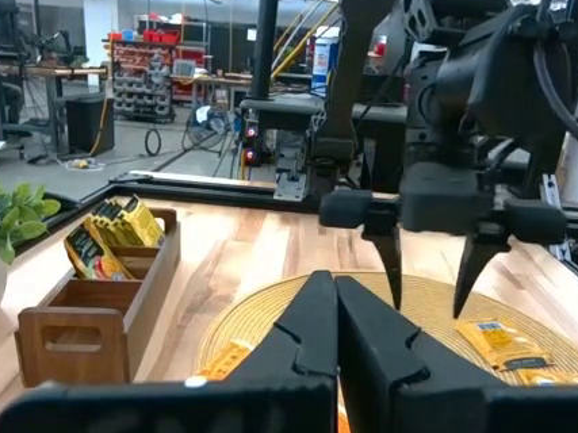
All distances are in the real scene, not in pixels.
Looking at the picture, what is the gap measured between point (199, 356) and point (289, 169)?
480 mm

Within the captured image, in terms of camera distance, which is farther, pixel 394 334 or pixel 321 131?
pixel 321 131

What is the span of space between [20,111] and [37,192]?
13.072ft

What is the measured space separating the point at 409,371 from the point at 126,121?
16.070 feet

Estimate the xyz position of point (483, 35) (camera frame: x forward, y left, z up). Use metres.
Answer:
(0.267, -0.121, 0.112)

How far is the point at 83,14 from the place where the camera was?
14.006 feet

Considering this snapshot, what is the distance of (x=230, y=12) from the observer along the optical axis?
4077 millimetres

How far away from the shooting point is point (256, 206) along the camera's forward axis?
78.0 centimetres

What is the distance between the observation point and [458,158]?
33.1 cm

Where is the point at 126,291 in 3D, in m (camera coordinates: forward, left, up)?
(0.401, 0.148, -0.068)

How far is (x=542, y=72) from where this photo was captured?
0.24 m

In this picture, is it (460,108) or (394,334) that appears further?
(460,108)

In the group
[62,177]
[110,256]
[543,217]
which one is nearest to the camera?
[543,217]

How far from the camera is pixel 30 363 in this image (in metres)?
0.32

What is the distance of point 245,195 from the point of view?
2.584ft

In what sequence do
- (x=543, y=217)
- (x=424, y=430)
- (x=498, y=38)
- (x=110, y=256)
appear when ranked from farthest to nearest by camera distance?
(x=110, y=256) > (x=543, y=217) > (x=498, y=38) > (x=424, y=430)

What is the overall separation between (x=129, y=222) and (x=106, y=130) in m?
3.76

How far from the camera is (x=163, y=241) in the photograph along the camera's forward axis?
0.50 m

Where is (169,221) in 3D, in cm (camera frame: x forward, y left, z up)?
(56.0, 15.1, -0.6)

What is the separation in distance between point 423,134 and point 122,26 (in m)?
4.70

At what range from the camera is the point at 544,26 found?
23.6 cm

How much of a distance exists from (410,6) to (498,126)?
0.14 meters

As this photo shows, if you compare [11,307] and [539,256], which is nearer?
[11,307]
